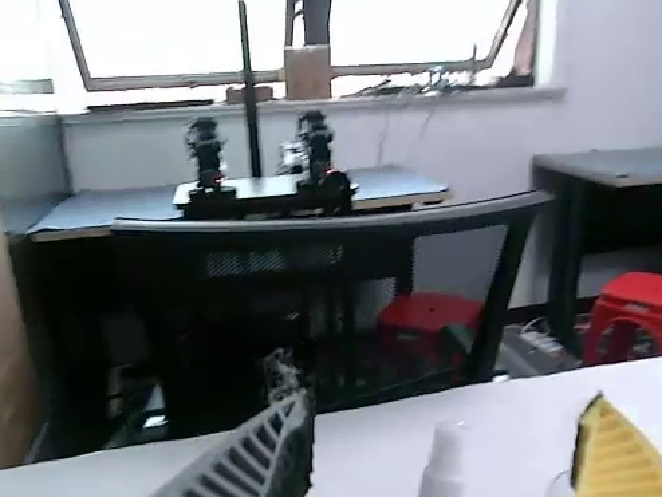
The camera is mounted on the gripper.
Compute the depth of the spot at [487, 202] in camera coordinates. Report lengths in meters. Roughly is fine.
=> Its depth is about 0.64 m.
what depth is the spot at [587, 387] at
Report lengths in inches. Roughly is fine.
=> The spot at [587, 387] sits about 24 in away.
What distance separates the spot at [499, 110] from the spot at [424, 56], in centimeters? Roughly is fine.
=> Just about 32 cm.
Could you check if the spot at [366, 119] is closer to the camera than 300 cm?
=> Yep.
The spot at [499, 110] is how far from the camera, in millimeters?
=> Around 2123 mm.
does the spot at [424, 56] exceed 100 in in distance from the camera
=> Nope.
